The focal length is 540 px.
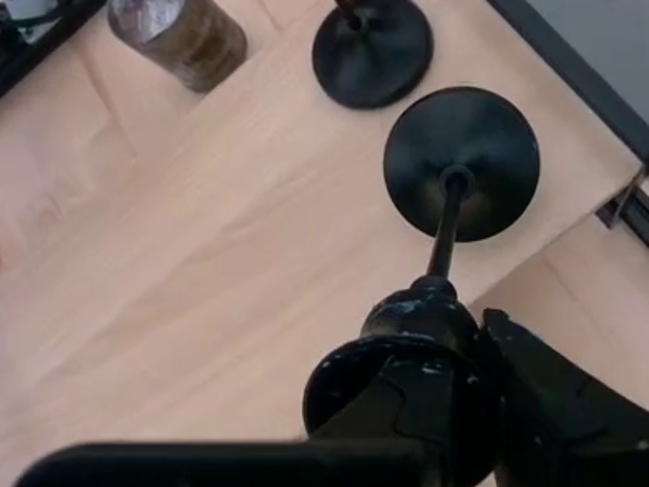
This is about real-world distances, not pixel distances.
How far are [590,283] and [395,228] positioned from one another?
0.183m

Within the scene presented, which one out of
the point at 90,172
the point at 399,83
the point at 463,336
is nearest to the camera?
the point at 463,336

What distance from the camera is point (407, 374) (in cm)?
7.5

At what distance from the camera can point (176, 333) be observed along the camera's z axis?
0.318m

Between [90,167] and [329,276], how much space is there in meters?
0.372

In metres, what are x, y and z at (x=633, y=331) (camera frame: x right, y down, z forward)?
(0.218, 0.063, 0.349)

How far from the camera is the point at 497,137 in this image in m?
0.211

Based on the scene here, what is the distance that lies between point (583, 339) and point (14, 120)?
601 mm

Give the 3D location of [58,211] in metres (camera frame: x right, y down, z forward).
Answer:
(-0.257, -0.031, 0.571)

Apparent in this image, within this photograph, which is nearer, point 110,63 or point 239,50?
point 239,50

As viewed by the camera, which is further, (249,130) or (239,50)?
(239,50)

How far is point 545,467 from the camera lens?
0.198 ft

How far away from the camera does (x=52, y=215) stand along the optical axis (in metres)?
0.574

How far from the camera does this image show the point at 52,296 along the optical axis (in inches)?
14.10

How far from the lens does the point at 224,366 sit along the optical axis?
303 mm

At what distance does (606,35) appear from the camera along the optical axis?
3.996 ft

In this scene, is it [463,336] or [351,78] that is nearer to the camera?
[463,336]

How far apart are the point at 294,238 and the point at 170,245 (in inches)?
3.14

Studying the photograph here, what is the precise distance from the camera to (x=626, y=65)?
1187mm

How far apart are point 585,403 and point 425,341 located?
0.087 ft

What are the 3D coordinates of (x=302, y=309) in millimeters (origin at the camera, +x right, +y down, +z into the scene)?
(-10, 35, 290)

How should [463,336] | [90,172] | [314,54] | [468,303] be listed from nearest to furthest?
[463,336], [468,303], [314,54], [90,172]

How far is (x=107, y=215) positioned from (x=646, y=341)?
0.367 meters
